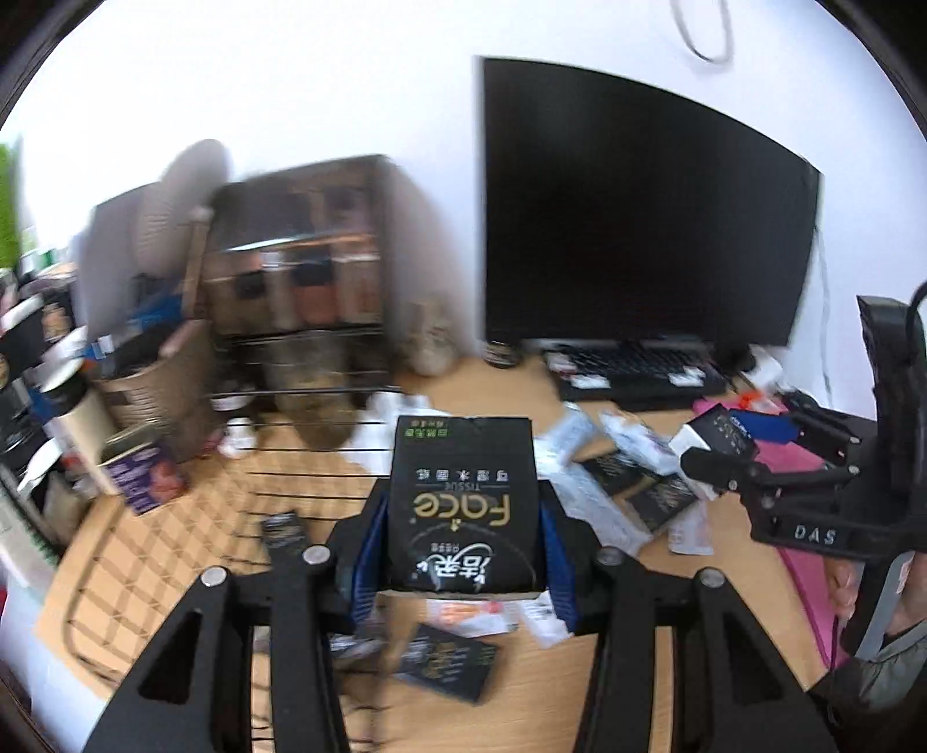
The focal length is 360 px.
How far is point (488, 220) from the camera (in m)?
0.33
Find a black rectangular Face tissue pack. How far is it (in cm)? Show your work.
Location: (462, 510)
Opposite edges: (388, 504), (538, 507)
Size in pixels = √((538 - 388)² + (507 - 504)²) = 150 px
Physical size ≈ 4.5 cm
Depth = focal length × physical size / size in pixels = 360 × 4.5 / 150 = 10.8 cm
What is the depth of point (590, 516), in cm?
28.1
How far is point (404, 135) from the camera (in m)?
0.40
